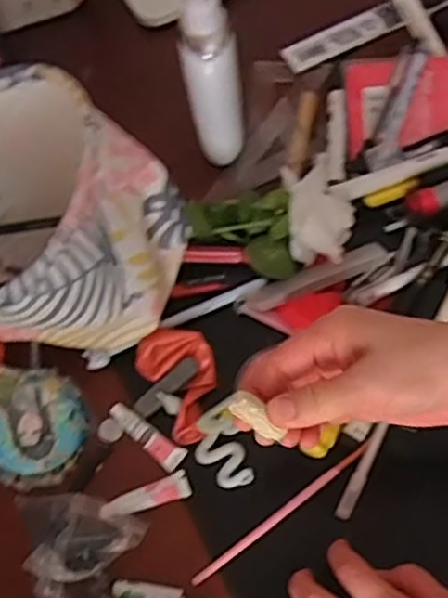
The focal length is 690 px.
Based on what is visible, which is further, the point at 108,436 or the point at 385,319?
the point at 108,436

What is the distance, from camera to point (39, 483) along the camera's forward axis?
498 mm

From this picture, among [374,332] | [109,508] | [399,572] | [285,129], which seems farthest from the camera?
[285,129]

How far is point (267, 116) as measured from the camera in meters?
0.623

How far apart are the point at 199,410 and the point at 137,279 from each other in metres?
0.107

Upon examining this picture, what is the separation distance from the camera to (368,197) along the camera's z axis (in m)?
0.578

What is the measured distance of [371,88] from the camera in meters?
0.604

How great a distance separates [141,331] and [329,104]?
25.7 centimetres

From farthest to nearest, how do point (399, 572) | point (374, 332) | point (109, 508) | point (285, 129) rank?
point (285, 129), point (109, 508), point (399, 572), point (374, 332)

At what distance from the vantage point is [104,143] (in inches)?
17.48

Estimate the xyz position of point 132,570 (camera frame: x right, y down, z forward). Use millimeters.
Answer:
(-66, 192, 471)

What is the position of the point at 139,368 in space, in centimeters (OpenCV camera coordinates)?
(-6.4, 5.4, 53.5)

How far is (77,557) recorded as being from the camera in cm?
45.6

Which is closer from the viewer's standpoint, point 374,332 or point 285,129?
point 374,332

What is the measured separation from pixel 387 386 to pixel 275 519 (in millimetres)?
191

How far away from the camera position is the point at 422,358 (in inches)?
13.20

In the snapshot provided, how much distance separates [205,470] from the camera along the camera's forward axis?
50.3 cm

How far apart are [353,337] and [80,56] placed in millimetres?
457

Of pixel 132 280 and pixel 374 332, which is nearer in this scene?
pixel 374 332

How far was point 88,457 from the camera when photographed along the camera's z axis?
51.3cm

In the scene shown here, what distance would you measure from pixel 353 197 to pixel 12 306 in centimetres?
27.8

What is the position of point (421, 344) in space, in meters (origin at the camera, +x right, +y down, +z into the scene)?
(0.098, 0.023, 0.339)

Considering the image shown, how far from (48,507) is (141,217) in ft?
0.695
